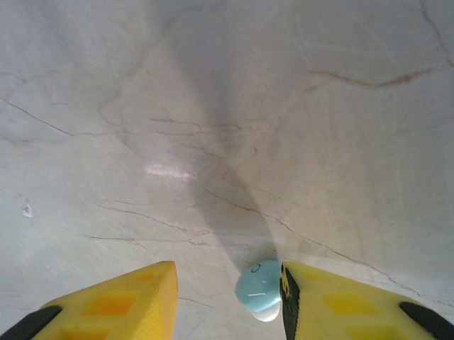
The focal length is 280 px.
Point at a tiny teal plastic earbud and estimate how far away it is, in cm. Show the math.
Location: (260, 290)
Edge pixels: (258, 263), (258, 319)
Apparent size = 319 - 263 = 56 px
Real size ≈ 2.0 cm
Depth = focal length * real size / apparent size = 280 * 2.0 / 56 = 10.0 cm
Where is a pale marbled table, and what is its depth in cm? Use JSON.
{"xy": [213, 106], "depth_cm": 8.9}
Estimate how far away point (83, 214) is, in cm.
12.4
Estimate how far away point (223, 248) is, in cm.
11.1
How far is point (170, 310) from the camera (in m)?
0.084
